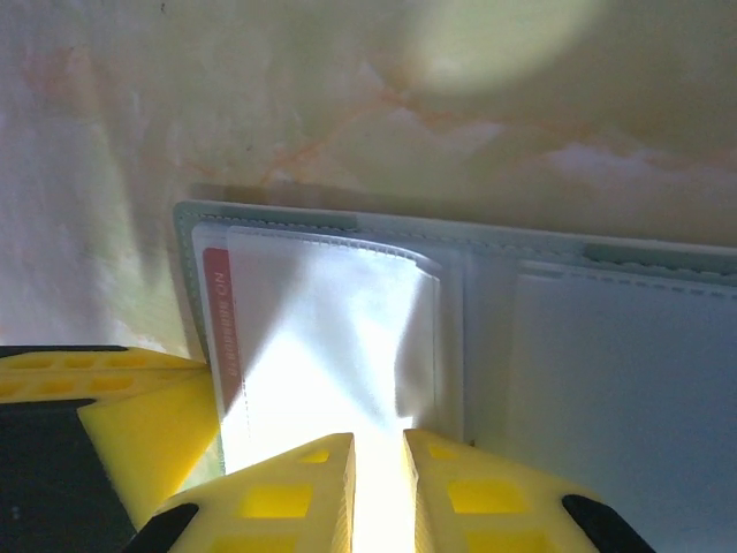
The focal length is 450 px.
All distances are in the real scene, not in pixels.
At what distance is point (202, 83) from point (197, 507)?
95mm

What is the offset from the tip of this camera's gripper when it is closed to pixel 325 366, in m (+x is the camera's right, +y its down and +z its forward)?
(-0.013, -0.015, 0.013)

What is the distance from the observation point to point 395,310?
0.091 meters

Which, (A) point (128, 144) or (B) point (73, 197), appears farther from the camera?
(B) point (73, 197)

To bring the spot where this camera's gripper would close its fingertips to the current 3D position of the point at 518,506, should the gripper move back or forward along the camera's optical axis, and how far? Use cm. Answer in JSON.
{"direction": "back", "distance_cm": 2.8}

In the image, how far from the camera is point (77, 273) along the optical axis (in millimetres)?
181

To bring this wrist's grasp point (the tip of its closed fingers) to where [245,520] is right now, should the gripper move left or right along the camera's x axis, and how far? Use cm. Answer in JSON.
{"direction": "left", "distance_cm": 1.9}

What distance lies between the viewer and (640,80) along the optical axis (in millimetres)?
61

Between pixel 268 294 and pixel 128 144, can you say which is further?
pixel 128 144

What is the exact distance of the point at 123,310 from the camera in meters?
0.166

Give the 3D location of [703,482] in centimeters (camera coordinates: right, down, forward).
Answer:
(5.1, 3.2, 6.9)

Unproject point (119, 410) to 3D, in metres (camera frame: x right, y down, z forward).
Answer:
(-0.058, 0.031, 0.103)

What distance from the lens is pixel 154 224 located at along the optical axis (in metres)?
0.139

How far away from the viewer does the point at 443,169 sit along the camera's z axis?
3.19 inches

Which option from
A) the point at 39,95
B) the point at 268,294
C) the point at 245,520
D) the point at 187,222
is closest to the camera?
the point at 245,520

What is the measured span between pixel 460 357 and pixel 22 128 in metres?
0.192

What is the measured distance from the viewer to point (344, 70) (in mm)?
87

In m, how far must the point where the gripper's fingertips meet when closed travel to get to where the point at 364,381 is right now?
0.016

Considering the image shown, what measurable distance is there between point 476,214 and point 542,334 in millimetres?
24

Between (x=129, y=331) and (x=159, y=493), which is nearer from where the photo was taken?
(x=159, y=493)

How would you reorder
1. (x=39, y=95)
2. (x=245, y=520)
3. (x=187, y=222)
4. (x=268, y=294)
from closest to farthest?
(x=245, y=520)
(x=268, y=294)
(x=187, y=222)
(x=39, y=95)

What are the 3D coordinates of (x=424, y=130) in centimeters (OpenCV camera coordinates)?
(1.0, -2.7, 8.1)

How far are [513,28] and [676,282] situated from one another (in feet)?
0.149

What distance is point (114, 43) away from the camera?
0.415 ft

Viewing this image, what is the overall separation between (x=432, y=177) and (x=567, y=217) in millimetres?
25

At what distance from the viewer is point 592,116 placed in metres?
0.066

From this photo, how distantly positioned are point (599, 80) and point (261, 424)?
0.369 ft
